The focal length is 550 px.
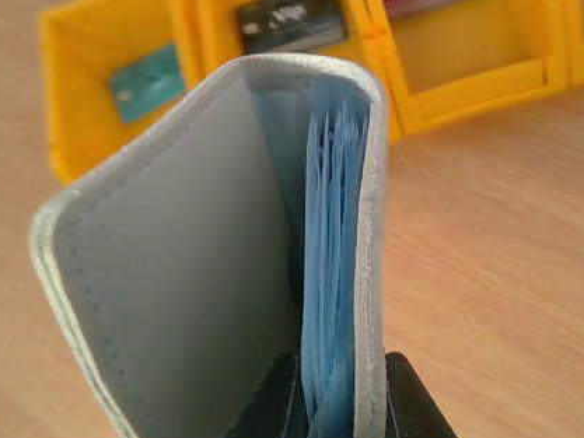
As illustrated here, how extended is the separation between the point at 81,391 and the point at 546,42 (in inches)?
16.70

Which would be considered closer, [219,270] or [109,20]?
[219,270]

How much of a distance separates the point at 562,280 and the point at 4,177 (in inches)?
18.61

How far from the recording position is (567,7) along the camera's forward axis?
12.94 inches

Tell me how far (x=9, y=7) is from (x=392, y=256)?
46.9 cm

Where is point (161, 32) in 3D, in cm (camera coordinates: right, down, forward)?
(-11.3, -16.3, 48.1)

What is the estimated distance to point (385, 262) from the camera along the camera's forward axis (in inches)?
15.64

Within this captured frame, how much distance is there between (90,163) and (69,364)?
0.16 metres

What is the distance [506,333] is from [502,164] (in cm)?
12.0

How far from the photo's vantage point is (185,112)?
10.0 cm

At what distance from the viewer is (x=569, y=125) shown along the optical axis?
15.08 inches

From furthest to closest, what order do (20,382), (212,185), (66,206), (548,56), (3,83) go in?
1. (3,83)
2. (20,382)
3. (548,56)
4. (212,185)
5. (66,206)

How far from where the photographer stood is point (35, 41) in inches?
21.57

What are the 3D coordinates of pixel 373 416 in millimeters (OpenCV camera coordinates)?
(11, 26, 72)

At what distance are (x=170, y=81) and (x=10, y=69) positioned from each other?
0.592 ft

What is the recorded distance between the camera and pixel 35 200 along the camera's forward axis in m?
0.50

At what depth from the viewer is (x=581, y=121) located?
0.38m

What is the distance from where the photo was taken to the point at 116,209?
0.287 ft

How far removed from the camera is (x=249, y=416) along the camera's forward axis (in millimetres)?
71

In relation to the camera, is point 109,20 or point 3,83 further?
point 3,83

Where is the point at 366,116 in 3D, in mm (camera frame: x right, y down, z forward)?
(14, -19, 99)

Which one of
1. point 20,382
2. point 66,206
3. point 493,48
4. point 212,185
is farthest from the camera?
point 20,382

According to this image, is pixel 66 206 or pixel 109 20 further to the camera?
pixel 109 20
